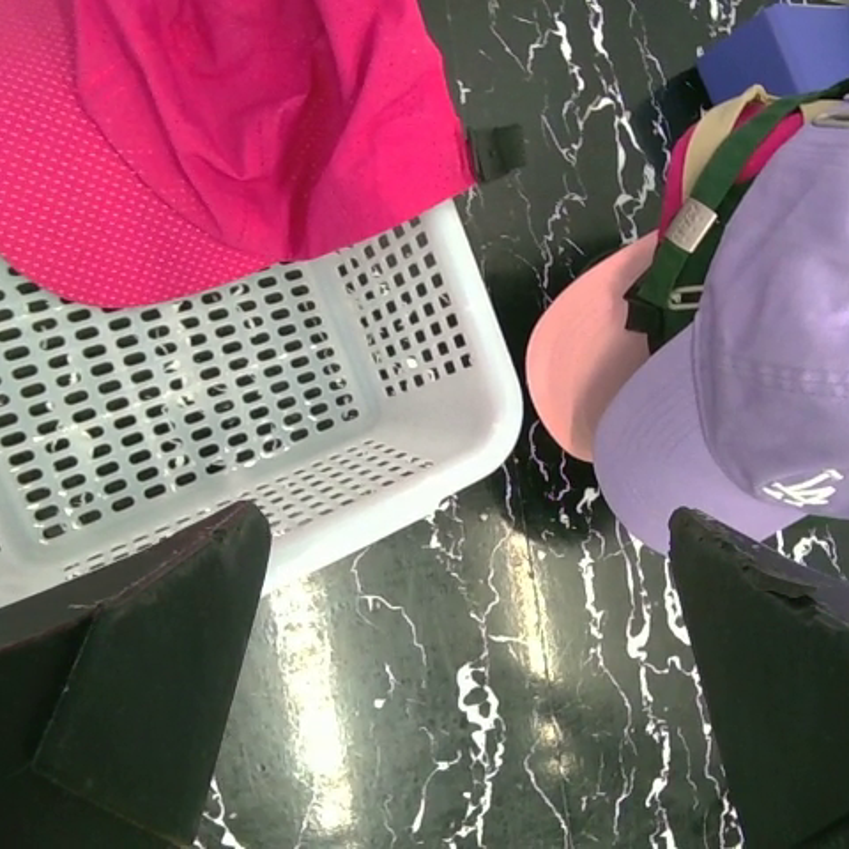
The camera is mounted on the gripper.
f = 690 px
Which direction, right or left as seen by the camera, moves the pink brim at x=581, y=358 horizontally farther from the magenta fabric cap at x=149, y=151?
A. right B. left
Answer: A. right
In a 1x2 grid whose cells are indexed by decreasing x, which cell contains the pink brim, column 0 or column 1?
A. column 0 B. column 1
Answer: A. column 0
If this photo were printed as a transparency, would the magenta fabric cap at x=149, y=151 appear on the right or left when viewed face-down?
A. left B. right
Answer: B. right
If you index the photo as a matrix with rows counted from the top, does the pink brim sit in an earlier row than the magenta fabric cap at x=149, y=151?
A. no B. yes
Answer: A. no
